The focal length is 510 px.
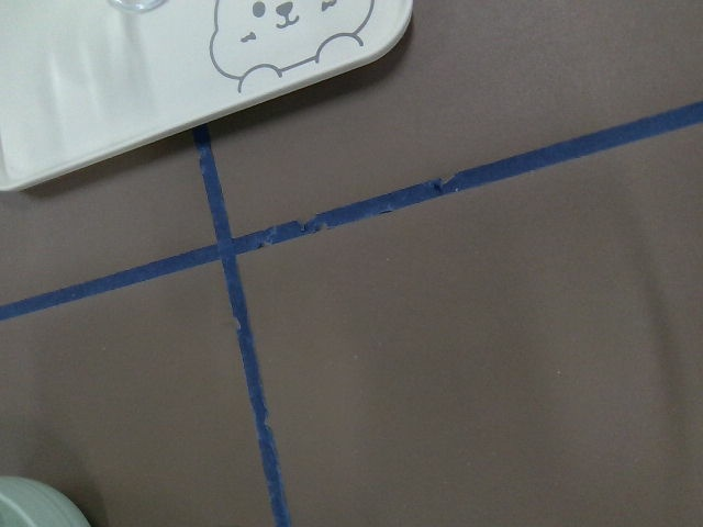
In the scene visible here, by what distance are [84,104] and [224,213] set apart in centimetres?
12.7

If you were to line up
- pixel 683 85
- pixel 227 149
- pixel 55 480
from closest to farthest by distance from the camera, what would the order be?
pixel 683 85 < pixel 227 149 < pixel 55 480

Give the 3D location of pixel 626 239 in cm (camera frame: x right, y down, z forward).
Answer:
(13.3, -1.1, 24.6)

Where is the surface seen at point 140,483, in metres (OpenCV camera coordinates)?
(-0.132, 0.138, 0.315)

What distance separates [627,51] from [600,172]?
6.1cm

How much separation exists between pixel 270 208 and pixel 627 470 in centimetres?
22.9

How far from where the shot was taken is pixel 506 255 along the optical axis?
0.856 ft

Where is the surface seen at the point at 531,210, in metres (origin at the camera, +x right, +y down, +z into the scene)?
(0.091, -0.026, 0.258)

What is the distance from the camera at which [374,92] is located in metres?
0.282

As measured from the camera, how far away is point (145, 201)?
0.320m

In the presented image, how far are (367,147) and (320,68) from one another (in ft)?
0.175

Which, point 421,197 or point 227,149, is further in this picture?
point 227,149

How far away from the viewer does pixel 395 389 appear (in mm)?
274

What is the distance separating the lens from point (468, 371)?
0.264 m

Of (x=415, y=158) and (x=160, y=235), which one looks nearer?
(x=415, y=158)

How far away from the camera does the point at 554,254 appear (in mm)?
255

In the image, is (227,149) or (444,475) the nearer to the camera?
(444,475)

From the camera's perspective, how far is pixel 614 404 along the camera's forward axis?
0.245 m

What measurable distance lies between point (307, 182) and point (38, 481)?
268 millimetres

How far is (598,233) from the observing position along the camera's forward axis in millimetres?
250

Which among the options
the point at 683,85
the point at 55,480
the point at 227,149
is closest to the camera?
the point at 683,85

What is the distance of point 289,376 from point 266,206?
9.9 cm

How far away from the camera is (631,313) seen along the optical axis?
245 mm
